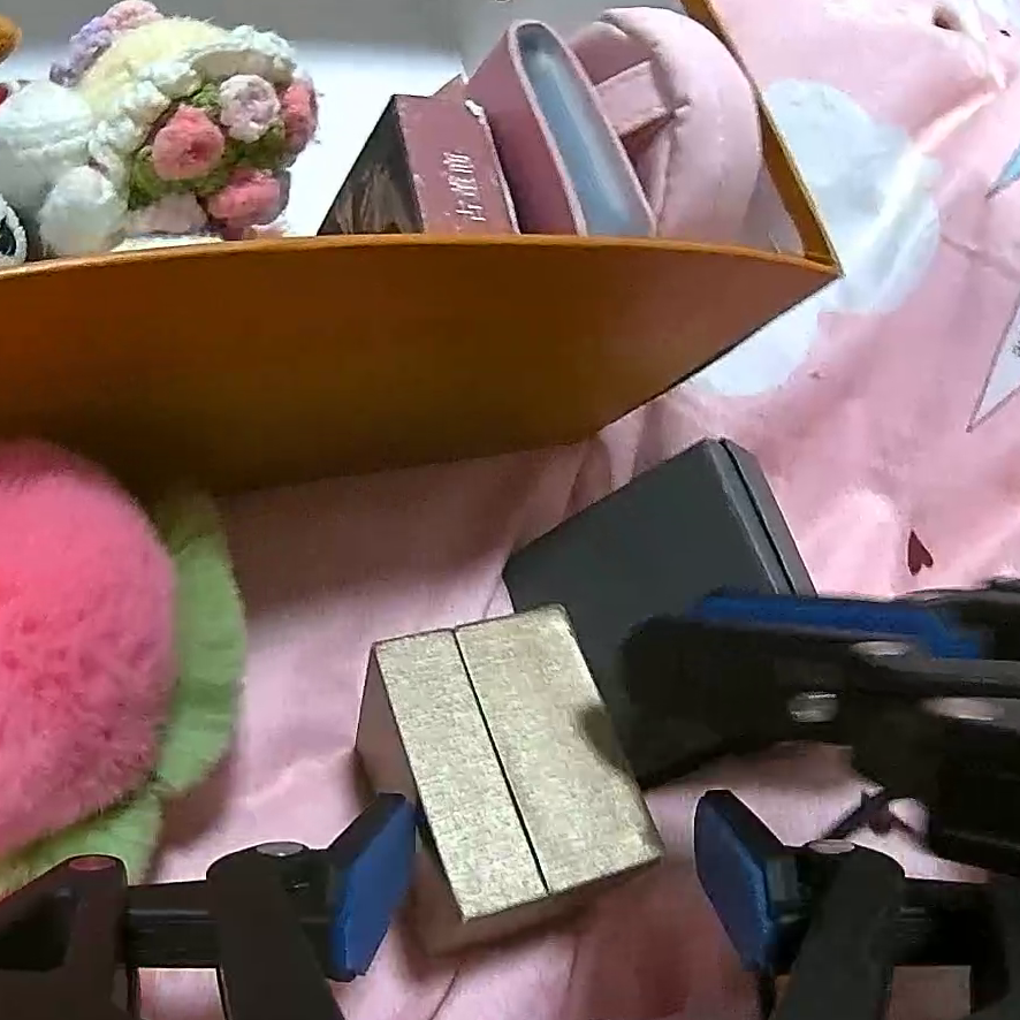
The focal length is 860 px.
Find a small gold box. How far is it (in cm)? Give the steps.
Pixel: (488, 724)
Opposite edges: (412, 799), (612, 732)
Size in pixels = sqrt((612 - 412)^2 + (799 - 732)^2) = 211 px
Actual size: about 3.8 cm
Depth = focal length * actual size / size in pixels = 860 * 3.8 / 211 = 15.5 cm
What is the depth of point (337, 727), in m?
0.204
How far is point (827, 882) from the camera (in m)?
0.097
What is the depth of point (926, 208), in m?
0.261
